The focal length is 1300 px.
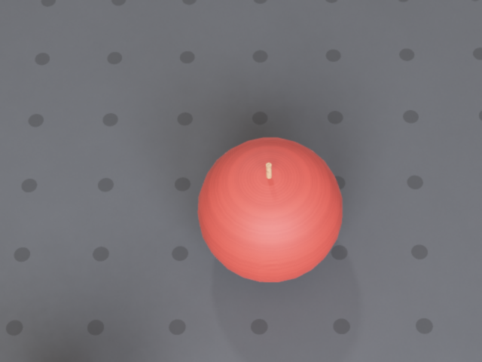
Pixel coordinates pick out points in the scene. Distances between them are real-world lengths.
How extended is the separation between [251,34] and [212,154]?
0.078m

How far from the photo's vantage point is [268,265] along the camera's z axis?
0.597 metres

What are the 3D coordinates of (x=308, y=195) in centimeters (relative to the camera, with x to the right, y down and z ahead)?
(3.1, 0.7, 59.2)

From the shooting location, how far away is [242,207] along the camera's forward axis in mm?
589

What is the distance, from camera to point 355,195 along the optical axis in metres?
0.658

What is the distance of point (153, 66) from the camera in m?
0.702

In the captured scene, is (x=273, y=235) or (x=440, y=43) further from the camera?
(x=440, y=43)

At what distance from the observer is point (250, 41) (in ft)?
2.322

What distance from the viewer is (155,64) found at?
2.304 feet

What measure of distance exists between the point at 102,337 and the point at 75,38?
178mm

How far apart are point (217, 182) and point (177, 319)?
7.4 cm

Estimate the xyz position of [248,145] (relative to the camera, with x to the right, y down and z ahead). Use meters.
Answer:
(0.003, -0.016, 0.608)

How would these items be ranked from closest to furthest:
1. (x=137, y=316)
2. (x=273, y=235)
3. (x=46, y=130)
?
(x=273, y=235) < (x=137, y=316) < (x=46, y=130)

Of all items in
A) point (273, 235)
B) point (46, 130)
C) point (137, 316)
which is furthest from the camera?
point (46, 130)

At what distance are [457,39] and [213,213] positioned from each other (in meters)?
0.190

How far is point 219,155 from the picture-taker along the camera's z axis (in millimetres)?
673

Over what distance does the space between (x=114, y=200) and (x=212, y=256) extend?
0.195ft

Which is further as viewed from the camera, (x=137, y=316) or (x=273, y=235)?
(x=137, y=316)

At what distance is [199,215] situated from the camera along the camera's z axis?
2.008ft

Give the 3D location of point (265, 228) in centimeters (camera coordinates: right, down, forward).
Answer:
(1.1, 2.1, 58.7)

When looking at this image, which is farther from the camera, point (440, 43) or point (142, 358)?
point (440, 43)

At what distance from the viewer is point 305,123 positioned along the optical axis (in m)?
0.681

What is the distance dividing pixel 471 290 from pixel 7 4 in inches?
11.84
